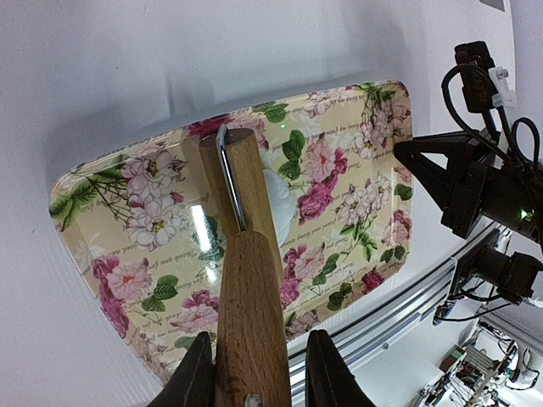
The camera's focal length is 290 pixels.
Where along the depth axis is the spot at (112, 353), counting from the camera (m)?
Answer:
around 0.194 metres
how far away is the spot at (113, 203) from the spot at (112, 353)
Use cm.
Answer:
around 13.3 centimetres
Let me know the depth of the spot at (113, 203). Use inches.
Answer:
around 6.5 inches
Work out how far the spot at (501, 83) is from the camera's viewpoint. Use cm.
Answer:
around 14.4 centimetres
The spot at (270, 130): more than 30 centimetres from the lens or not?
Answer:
nope
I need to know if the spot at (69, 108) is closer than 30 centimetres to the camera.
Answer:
yep
